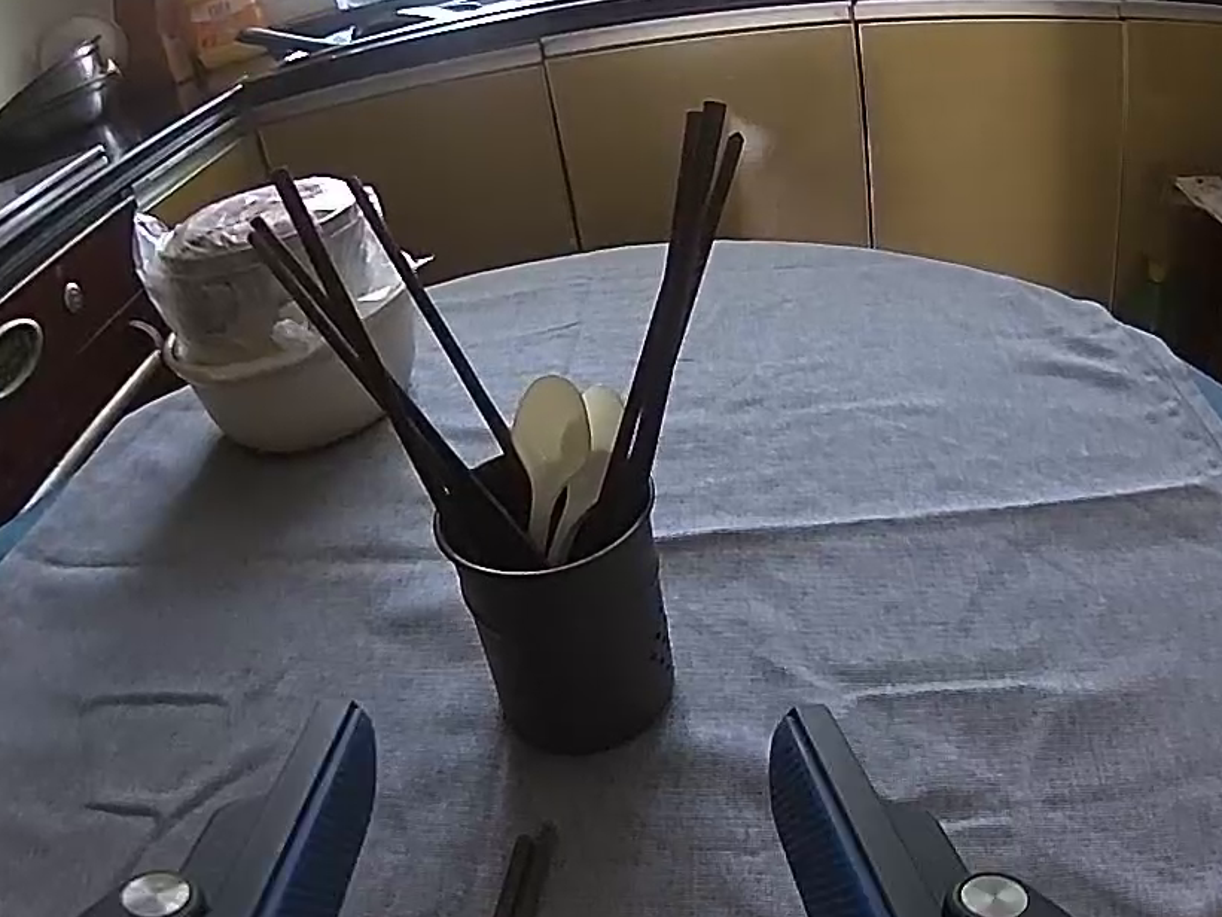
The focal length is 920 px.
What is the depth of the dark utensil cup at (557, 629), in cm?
34.6
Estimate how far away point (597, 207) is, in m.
1.254
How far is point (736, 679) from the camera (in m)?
0.379
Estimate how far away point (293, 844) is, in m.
0.091
